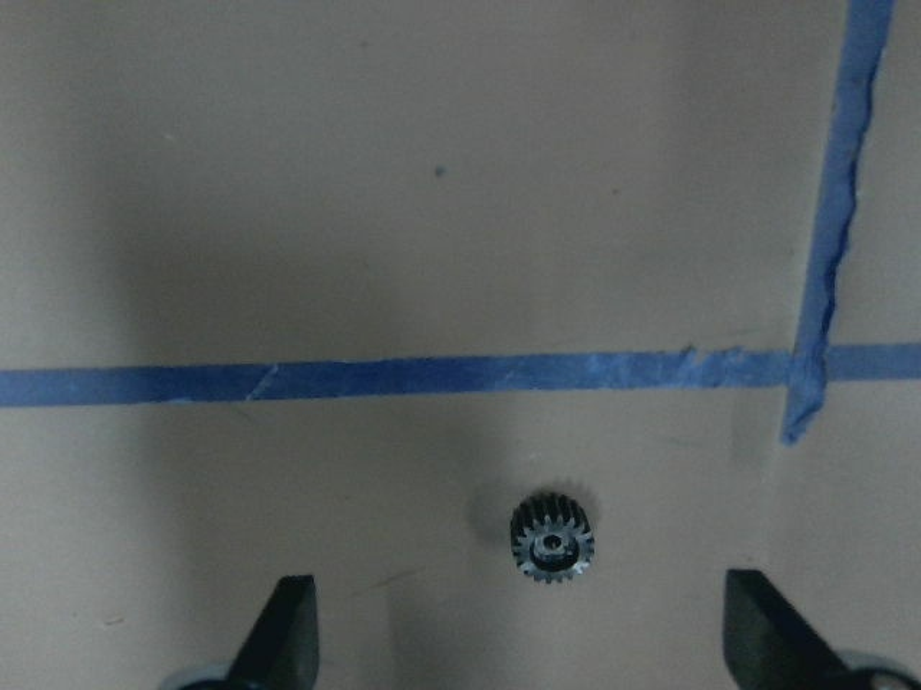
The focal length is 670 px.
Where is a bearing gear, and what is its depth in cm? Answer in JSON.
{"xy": [551, 532], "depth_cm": 17.9}
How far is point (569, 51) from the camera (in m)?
0.145
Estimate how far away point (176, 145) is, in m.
0.150
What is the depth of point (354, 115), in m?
0.148
